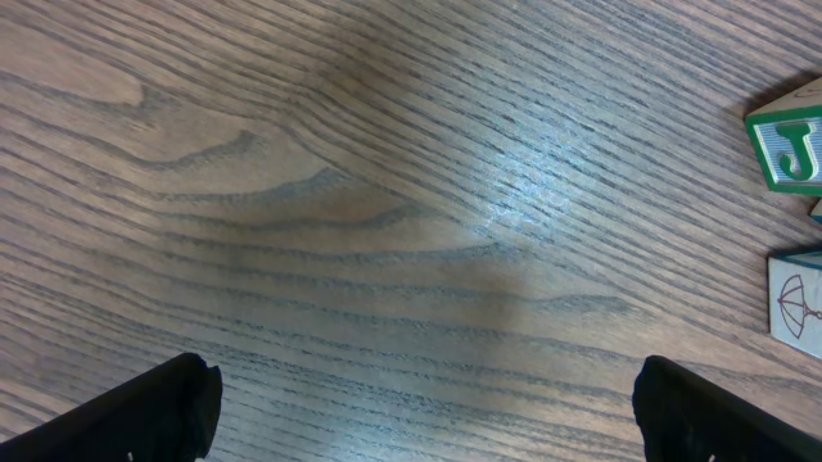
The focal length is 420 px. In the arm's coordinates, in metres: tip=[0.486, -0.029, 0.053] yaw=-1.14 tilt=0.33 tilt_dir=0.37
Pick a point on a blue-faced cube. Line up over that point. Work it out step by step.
Blue-faced cube: pixel (784, 123)
Where the gripper would land: (406, 303)
Offset right in the picture ≈ 0.114 m
Offset up in the picture ≈ 0.063 m
Picture right, in the arm's axes = (cos(yaw), sin(yaw)) = (cos(-1.14), sin(-1.14)) = (0.418, -0.909)
Picture up, in the arm's axes = (-sin(yaw), cos(yaw)) = (0.909, 0.418)
Move = offset right · picture right + offset up · picture up = 0.114 · (0.418, -0.909) + 0.063 · (0.909, 0.418) = (0.105, -0.077) m
Target = tip + move = (0.486, -0.029) + (0.105, -0.077) = (0.591, -0.106) m
Length of the move = √(0.105² + (-0.077)²) = 0.130 m
Lined up before moving (within 0.02 m)? 0.130 ≥ 0.02, so no
